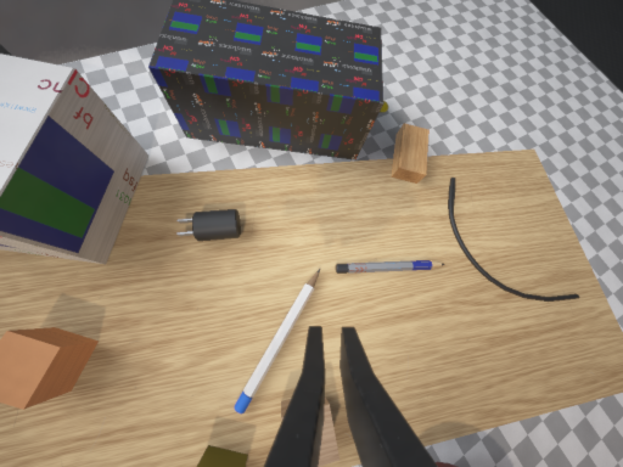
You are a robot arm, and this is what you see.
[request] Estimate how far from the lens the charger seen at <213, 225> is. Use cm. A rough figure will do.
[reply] approx. 22cm
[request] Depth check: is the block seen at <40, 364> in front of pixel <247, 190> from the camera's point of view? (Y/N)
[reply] Y
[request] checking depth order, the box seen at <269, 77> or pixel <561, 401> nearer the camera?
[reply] the box seen at <269, 77>
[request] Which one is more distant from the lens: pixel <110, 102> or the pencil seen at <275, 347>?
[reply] pixel <110, 102>
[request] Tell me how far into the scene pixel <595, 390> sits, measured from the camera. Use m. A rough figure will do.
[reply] approx. 0.24m
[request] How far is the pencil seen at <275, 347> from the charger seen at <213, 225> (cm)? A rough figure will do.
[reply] approx. 12cm
